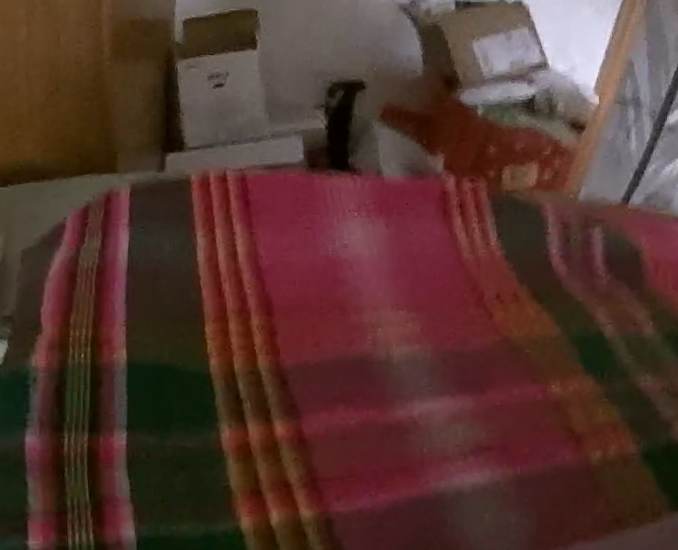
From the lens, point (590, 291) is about 320 millimeters away.
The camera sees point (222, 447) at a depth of 201 millimeters.
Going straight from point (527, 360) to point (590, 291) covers 92 millimeters.
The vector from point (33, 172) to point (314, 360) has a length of 578 millimeters.
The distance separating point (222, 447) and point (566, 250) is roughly 247 millimeters.
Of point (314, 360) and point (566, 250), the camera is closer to point (314, 360).
